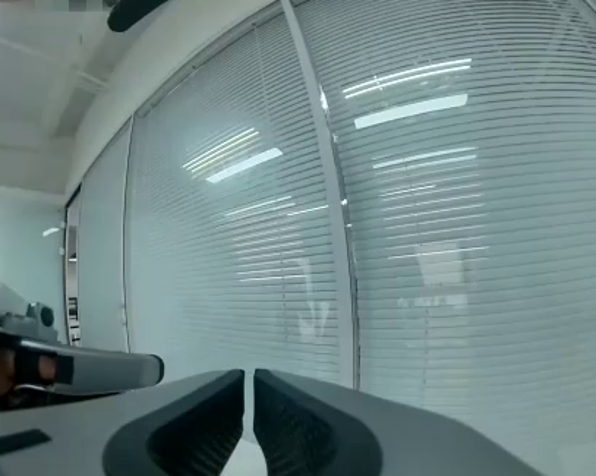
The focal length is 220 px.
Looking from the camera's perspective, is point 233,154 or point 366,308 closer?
point 366,308

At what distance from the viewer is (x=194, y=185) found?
755mm

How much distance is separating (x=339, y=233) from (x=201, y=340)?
0.572m

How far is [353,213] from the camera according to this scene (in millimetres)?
518

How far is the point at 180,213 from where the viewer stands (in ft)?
2.515

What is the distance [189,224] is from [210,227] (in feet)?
0.357

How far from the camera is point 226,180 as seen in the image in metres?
0.693

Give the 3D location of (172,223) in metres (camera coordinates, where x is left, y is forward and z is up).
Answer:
(0.489, 0.782, 0.068)

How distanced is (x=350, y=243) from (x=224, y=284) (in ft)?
1.290

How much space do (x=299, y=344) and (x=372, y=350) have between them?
0.181 m

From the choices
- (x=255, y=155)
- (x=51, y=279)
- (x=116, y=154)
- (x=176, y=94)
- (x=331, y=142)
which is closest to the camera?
(x=331, y=142)

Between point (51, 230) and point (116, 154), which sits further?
point (51, 230)

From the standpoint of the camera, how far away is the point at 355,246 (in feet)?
1.658

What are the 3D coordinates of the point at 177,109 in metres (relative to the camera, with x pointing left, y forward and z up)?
(0.533, 0.882, 0.626)

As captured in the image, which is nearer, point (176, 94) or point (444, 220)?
point (444, 220)

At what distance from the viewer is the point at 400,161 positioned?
0.486m

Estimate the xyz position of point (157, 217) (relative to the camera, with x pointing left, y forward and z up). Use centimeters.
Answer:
(59.3, 82.9, 10.2)

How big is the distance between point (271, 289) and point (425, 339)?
38.5 centimetres

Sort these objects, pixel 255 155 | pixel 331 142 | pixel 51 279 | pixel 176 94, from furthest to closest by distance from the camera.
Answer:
pixel 51 279 → pixel 176 94 → pixel 255 155 → pixel 331 142

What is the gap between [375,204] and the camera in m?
0.500

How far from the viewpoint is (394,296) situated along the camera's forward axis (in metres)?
0.455

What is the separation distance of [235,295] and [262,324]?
0.125 meters

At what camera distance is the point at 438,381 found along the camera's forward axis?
0.382m
